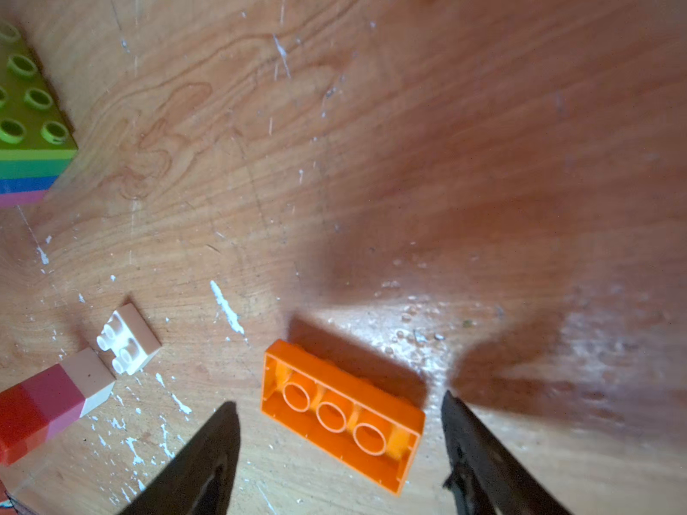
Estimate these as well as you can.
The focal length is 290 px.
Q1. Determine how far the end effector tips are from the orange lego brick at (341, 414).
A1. Approximately 0.016 m.

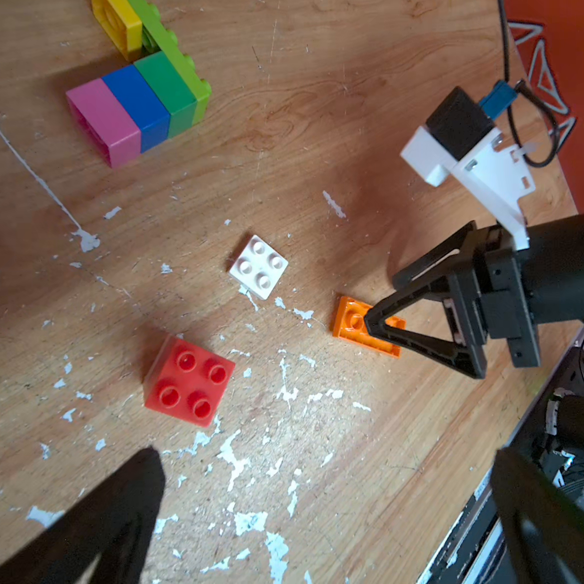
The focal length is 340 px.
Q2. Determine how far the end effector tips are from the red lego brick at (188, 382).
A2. Approximately 0.094 m.

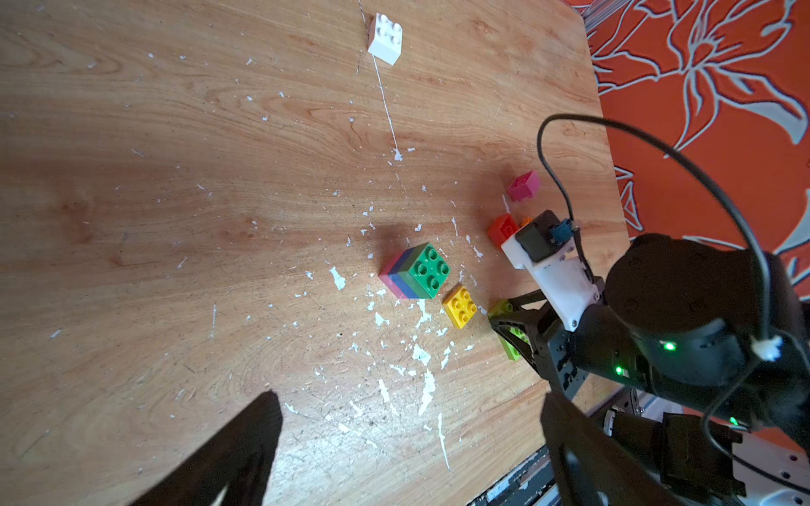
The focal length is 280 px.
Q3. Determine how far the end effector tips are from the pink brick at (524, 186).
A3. Approximately 0.341 m.

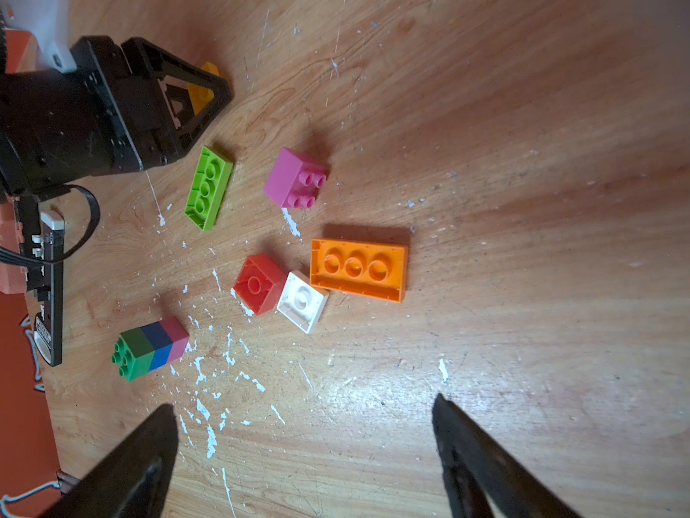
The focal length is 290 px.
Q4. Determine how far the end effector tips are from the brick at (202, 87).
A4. Approximately 0.245 m.

